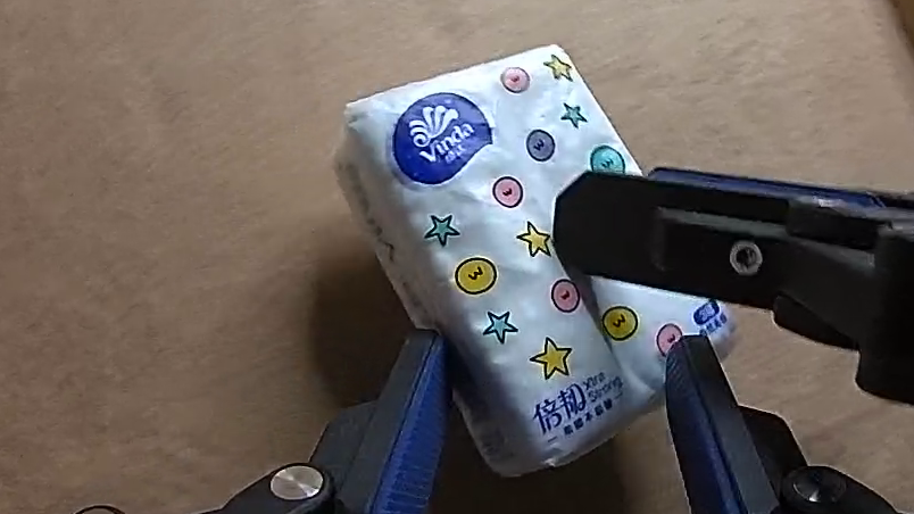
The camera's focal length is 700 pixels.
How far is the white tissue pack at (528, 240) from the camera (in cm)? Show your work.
Real size ≈ 6.9 cm
Edges: (442, 76), (626, 425)
Apparent size = sqrt((626 - 442)^2 + (425 - 76)^2) = 395 px
Depth = focal length * real size / apparent size = 700 * 6.9 / 395 = 12.2 cm
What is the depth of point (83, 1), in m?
0.14
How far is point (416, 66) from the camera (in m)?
0.17
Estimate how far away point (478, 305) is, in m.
0.11
